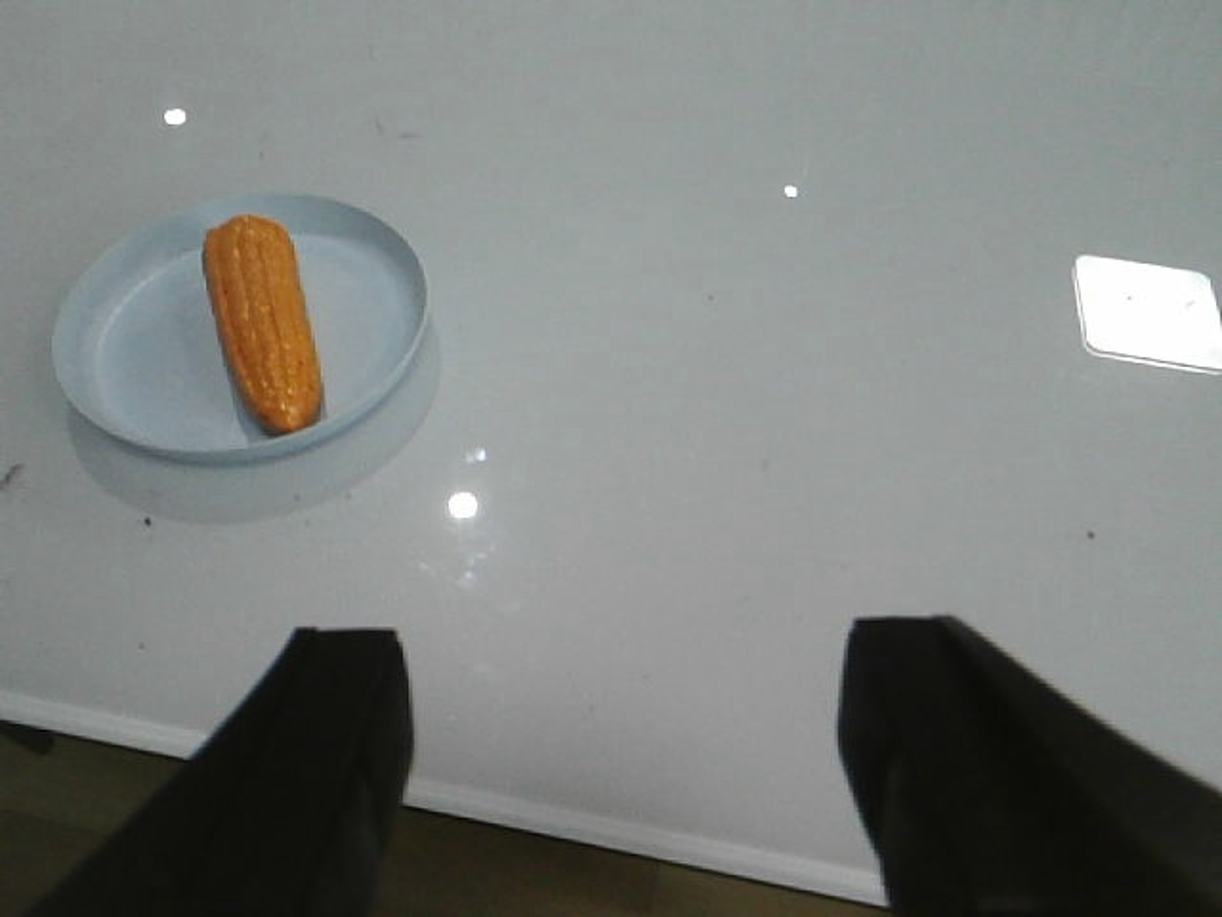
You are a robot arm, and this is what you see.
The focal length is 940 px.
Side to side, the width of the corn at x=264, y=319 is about 4.3 cm.
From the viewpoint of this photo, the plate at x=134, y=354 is 49.4 cm away.
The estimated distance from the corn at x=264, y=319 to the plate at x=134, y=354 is 8.8 cm.
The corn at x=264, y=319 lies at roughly 45.9 cm from the camera.
